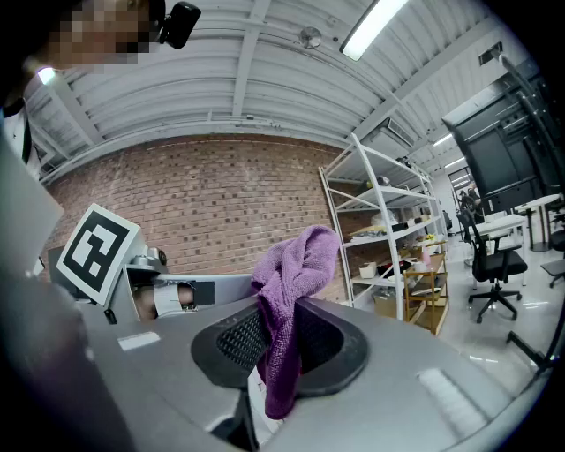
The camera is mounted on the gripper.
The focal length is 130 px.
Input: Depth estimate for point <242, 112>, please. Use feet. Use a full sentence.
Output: Relative to the camera, point <242, 112> sits at a depth of 4.7 ft.
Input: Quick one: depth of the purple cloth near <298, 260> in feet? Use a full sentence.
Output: In camera coordinates, the purple cloth near <298, 260> has a depth of 0.4 ft.
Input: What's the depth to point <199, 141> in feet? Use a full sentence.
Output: Relative to the camera, point <199, 141> sits at a depth of 3.9 ft.
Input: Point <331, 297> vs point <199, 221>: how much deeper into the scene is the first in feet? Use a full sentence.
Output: With point <199, 221> set to zero depth, point <331, 297> sits at 0.9 ft.
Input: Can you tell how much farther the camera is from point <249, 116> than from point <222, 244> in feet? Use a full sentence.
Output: The depth of point <249, 116> exceeds that of point <222, 244> by 0.7 ft.
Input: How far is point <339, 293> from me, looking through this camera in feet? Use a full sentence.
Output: From where the picture was taken, point <339, 293> is about 4.5 ft away.
